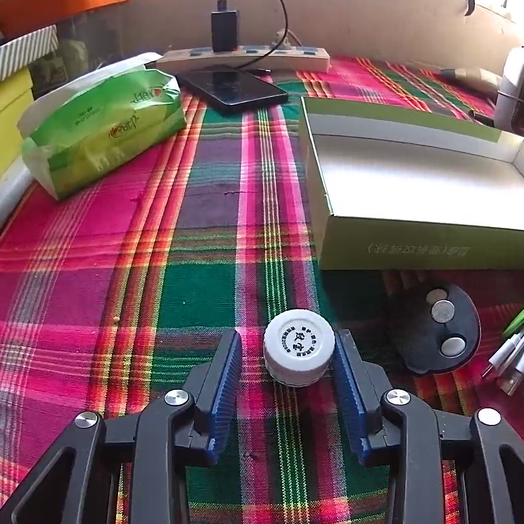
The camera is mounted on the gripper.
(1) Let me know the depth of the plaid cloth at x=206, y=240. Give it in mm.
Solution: ~166 mm
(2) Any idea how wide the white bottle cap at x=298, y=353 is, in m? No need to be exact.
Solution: ~0.03 m
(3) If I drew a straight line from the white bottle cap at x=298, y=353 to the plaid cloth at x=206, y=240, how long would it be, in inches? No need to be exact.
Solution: ~3 in
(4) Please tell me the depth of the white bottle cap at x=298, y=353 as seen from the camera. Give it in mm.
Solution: ~110 mm
